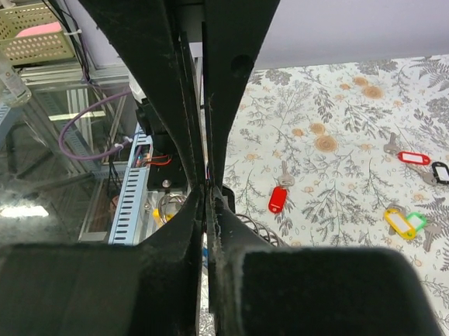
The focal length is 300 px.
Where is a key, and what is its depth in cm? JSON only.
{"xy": [285, 180], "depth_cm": 50.8}
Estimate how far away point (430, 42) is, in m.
0.727
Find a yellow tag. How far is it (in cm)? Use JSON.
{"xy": [395, 219], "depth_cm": 43.4}
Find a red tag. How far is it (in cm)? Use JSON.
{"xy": [278, 197], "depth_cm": 48.1}
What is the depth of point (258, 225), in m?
0.461
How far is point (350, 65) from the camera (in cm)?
68.8
